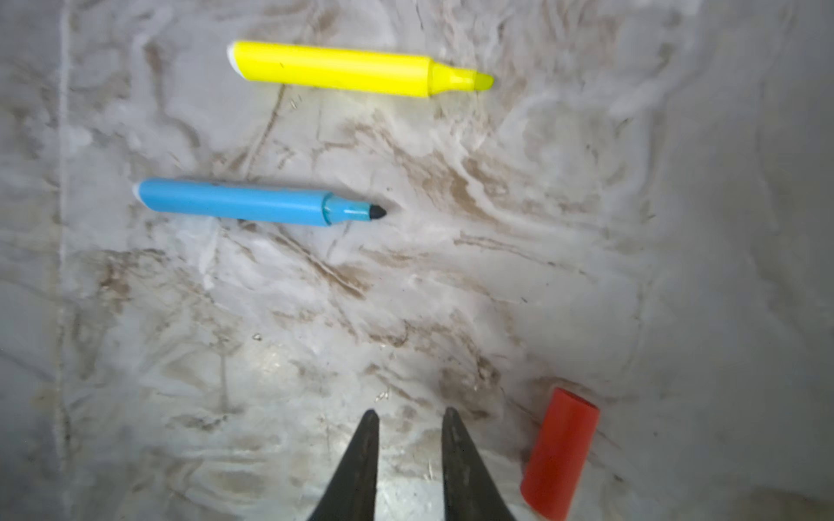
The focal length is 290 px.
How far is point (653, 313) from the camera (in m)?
0.11
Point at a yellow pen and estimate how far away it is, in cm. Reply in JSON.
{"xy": [352, 68], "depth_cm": 12.9}
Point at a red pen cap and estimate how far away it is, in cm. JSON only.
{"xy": [559, 450], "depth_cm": 10.1}
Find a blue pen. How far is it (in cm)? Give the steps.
Pixel: (244, 200)
Endpoints: (135, 194), (386, 213)
Apparent span = √((386 − 135)² + (213 − 194)²) = 252 px
Real span ≈ 12.0 cm
Distance from the camera = focal length × real span / apparent span = 290 × 12.0 / 252 = 13.8 cm
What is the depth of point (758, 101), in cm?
11.3
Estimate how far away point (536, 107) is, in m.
0.13
